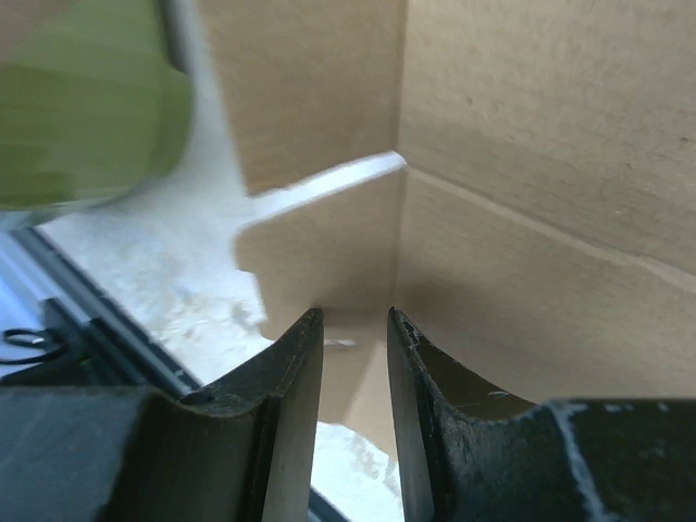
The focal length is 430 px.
**Depth of the cardboard wall at <522, 163> minus depth of point <307, 450>, in cm? No need to be exact.**
about 3 cm

**Depth-wise, which is further back, point <46, 378> or point <138, 454>?**
point <46, 378>

**What distance separates point <532, 259> from the camera, in cm? No need to be exact.**
about 15 cm

**closest to cam between point <673, 315> and point <185, 497>?**
point <185, 497>

**Distance of point <674, 302> from the lens, in cm? No need to be exact.**
about 13 cm

**distance from point <307, 450> to the cardboard wall at <522, 163>, in cm? No need to be exact.**
about 11 cm

